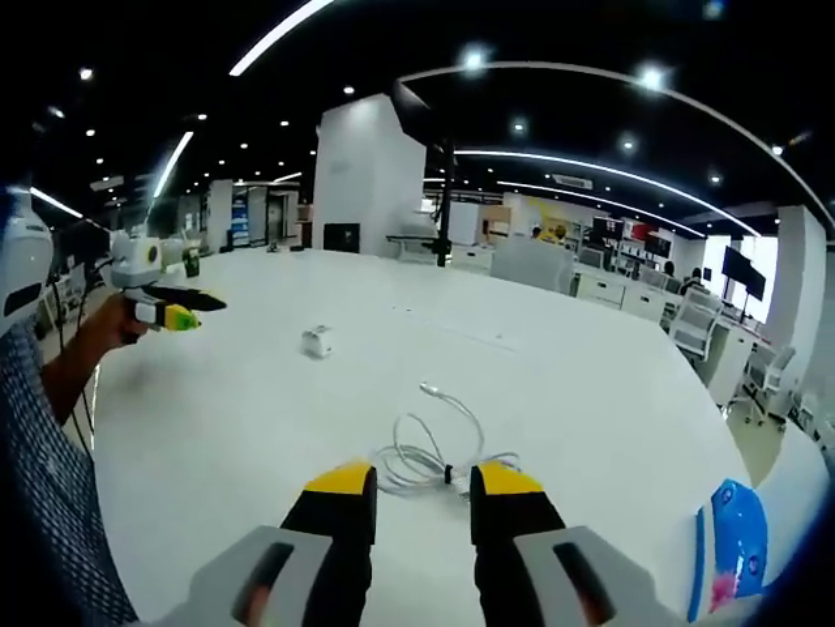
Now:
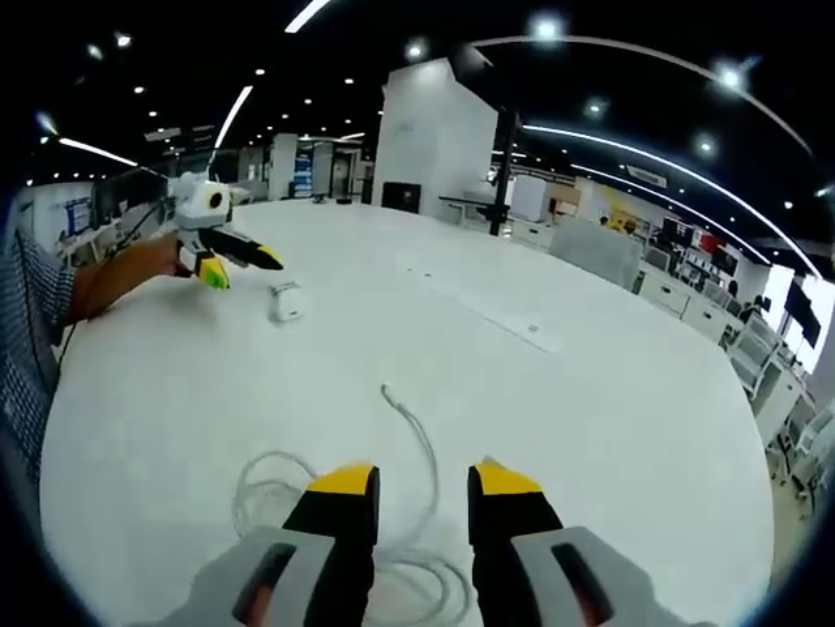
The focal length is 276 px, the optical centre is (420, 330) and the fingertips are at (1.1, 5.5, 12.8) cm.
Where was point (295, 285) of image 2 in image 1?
[325, 328]
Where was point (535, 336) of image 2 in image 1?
[504, 343]
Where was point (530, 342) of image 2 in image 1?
[502, 349]
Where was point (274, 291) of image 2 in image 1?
[312, 334]
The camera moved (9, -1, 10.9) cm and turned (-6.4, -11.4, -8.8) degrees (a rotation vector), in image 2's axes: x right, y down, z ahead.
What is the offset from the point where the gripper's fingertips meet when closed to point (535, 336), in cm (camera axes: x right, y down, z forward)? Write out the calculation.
Match in image 1: (504, 343)
Lens distortion: too large to triangulate
Depth by eye: about 33.0 cm
Right of the camera: about 14.6 cm
Down from the camera: about 0.8 cm
From the fingertips = (right, down, depth) - fingertips = (14.6, 0.8, 33.0) - (1.1, 5.5, 12.8) = (13.5, -4.7, 20.2) cm
Would closing now pinch that exact spot? no
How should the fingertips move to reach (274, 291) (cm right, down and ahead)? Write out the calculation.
Match in image 1: (312, 334)
Lens distortion: too large to triangulate
Depth by eye: about 27.3 cm
Right of the camera: about -16.2 cm
Down from the camera: about -4.2 cm
From the fingertips = (right, down, depth) - fingertips = (-16.2, -4.2, 27.3) - (1.1, 5.5, 12.8) = (-17.3, -9.7, 14.5) cm
Would closing now pinch that exact spot? no
